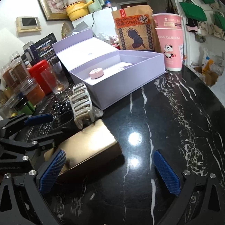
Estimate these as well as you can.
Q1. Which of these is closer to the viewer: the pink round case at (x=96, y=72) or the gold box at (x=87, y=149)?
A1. The gold box

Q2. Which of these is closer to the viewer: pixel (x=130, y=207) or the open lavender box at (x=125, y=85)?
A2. Pixel (x=130, y=207)

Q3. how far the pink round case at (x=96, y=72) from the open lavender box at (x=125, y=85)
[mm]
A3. 162 millimetres

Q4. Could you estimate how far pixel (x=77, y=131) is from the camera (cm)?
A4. 16.1 centimetres

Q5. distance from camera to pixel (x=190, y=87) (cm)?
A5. 19.8 centimetres

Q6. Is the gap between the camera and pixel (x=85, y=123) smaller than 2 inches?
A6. No

